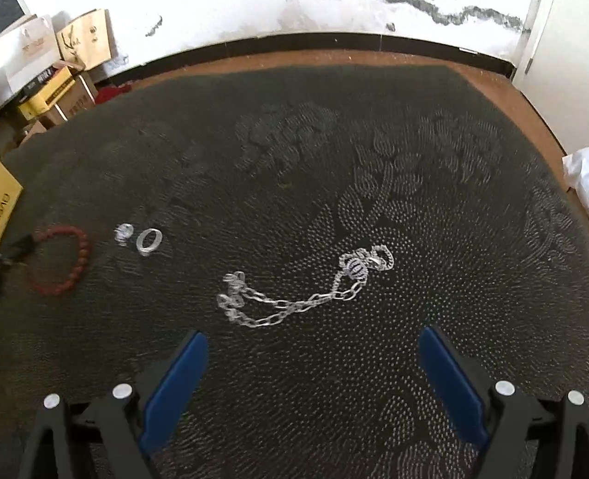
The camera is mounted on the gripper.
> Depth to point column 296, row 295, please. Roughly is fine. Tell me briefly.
The depth is 0.16 m.
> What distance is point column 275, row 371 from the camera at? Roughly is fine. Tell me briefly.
I'd say 0.14 m.
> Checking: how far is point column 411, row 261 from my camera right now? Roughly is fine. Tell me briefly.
Looks like 0.16 m.
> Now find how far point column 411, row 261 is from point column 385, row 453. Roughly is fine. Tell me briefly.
It comes to 0.11 m.
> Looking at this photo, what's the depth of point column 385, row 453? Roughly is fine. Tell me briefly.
Looks like 0.11 m.
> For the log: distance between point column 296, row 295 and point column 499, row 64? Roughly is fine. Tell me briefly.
I'd say 1.79 m.
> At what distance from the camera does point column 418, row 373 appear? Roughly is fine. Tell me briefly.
It's about 0.13 m away.
